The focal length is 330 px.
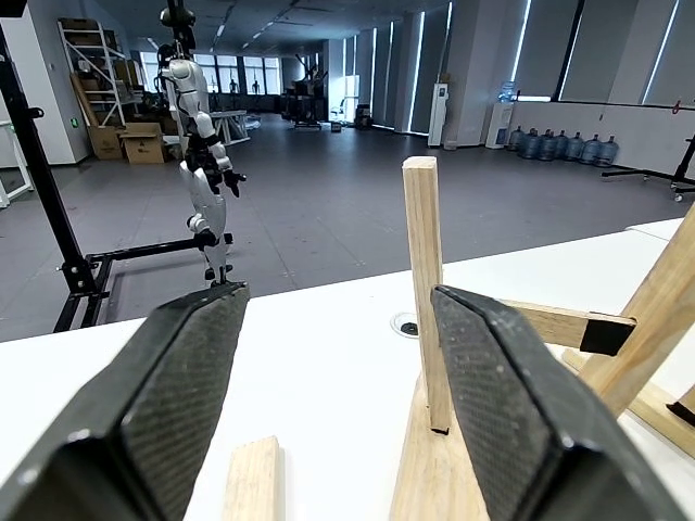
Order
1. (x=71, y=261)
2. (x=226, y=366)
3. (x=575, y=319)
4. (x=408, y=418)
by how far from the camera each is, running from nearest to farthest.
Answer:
(x=226, y=366) < (x=575, y=319) < (x=408, y=418) < (x=71, y=261)

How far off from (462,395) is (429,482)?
198 mm

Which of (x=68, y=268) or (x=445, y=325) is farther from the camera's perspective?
(x=68, y=268)

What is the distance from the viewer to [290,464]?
0.888 ft

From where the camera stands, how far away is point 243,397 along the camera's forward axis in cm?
32.8

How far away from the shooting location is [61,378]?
34.3cm

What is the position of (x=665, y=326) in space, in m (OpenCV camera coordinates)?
(0.188, 0.029, 0.194)

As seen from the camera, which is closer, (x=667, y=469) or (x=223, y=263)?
(x=667, y=469)

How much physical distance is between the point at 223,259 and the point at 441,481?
5.513ft

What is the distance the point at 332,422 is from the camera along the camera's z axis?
30.4 cm

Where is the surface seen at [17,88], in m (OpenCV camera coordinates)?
(-1.130, -0.650, 1.094)

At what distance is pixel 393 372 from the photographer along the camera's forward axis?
0.364m

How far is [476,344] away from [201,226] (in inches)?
69.17

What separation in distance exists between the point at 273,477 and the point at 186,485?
206 mm

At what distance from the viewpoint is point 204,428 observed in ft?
0.240

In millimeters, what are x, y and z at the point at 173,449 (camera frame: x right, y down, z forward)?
(-32, 32, 61)

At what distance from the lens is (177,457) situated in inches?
2.46

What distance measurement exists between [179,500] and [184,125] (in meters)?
1.595

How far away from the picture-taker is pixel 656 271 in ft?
0.675

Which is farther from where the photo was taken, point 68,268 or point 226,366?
point 68,268

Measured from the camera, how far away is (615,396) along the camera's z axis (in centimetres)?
21.6

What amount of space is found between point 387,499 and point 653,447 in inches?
9.83

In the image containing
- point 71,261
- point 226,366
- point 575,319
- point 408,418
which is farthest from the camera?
point 71,261
